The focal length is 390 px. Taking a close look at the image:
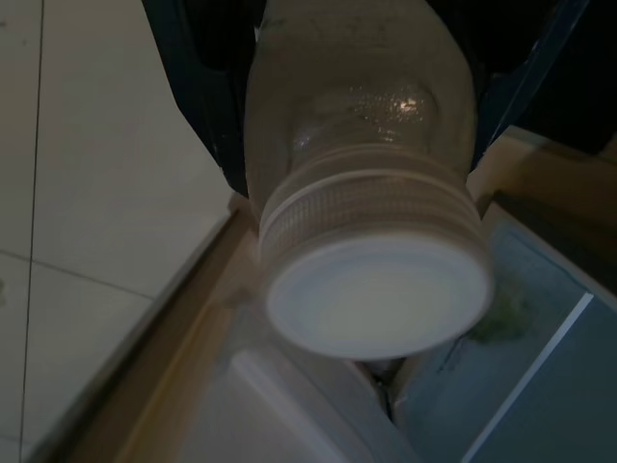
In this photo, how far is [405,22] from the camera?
67 millimetres

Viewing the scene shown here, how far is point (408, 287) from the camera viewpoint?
0.066m

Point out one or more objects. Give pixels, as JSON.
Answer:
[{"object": "white-capped bottle", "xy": [371, 252]}]

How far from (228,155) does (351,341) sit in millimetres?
44

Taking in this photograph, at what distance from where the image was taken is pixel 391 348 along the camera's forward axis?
0.079 metres

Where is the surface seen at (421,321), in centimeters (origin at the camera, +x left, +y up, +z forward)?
(-2.1, -1.8, 7.3)

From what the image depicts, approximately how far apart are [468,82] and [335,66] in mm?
25

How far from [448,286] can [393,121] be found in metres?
0.029

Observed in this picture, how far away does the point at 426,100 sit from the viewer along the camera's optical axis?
66 mm

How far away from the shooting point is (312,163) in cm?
6.2

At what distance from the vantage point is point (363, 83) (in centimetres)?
6.5

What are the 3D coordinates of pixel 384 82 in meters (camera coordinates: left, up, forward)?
(-0.012, 0.024, 0.065)

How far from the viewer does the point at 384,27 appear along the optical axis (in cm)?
6.7

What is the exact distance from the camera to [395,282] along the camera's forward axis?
6.4cm
